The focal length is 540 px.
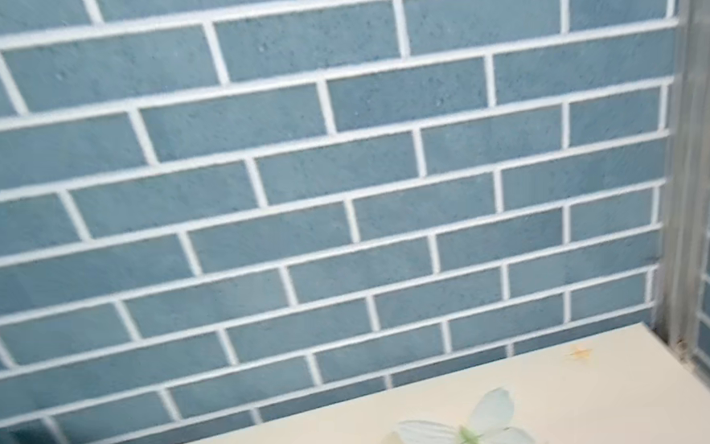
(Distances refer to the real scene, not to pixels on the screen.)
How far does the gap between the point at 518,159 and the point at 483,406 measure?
20.3cm

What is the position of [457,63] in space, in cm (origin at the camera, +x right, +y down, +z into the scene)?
(8.3, -11.0, 43.7)

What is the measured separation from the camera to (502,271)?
498 millimetres

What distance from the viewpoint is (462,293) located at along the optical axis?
50.2 cm

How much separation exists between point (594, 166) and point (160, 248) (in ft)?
1.212

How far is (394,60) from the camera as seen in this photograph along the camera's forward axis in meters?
0.437

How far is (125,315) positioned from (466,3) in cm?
35.4

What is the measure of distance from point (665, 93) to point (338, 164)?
28.8cm

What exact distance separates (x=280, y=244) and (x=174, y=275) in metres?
0.087

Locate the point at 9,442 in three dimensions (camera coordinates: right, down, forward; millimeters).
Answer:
(-253, 159, 450)

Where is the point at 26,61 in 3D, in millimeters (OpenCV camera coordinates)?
(-202, -88, 432)

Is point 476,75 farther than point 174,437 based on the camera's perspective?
No

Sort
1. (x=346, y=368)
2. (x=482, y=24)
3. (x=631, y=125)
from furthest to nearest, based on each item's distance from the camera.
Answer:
(x=346, y=368)
(x=631, y=125)
(x=482, y=24)

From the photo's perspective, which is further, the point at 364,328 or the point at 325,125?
the point at 364,328

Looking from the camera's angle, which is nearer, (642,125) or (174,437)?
(642,125)

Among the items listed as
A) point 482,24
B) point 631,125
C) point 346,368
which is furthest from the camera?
point 346,368

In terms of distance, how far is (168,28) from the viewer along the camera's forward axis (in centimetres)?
43.0

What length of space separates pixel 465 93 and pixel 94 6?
249mm

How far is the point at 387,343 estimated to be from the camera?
19.84 inches

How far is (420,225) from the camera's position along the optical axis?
478 mm

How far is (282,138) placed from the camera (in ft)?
1.487

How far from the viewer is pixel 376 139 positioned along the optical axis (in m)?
0.454

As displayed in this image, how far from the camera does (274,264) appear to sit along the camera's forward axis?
0.482 m
